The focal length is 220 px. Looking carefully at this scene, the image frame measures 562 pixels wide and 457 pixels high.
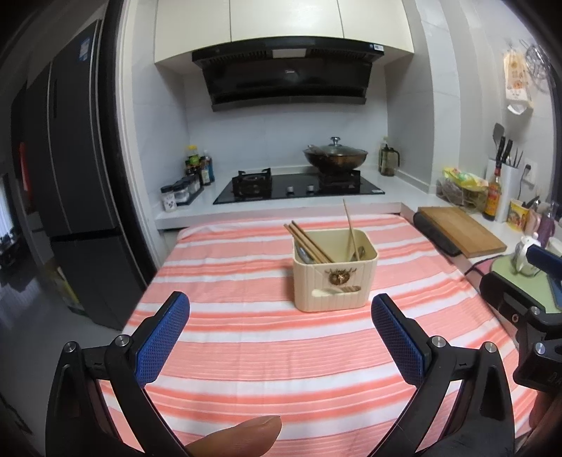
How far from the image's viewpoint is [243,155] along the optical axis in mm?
1257

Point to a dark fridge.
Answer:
(70, 197)

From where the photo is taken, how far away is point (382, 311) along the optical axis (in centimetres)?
9.3

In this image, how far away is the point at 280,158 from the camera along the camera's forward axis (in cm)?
127.3

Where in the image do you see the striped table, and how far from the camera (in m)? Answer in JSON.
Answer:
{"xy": [246, 352], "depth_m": 0.346}

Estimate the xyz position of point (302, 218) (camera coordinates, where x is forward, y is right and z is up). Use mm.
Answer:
(789, 87, 52)

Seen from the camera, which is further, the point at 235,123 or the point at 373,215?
the point at 235,123

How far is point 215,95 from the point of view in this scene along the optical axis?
3.146 ft

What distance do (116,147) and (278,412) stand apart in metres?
0.906

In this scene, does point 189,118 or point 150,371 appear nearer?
point 150,371

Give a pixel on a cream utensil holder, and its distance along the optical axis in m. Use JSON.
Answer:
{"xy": [335, 278], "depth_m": 0.375}

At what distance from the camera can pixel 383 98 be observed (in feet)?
3.506

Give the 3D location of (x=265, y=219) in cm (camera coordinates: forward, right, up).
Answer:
(78.1, -5.0, 4.8)

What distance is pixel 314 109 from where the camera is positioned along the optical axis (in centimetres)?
112.8

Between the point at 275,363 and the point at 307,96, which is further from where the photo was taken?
the point at 307,96

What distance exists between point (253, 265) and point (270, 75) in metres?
0.937

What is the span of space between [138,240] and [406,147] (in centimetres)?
141.3

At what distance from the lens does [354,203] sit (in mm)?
789

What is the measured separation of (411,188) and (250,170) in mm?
931

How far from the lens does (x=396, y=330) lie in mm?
78
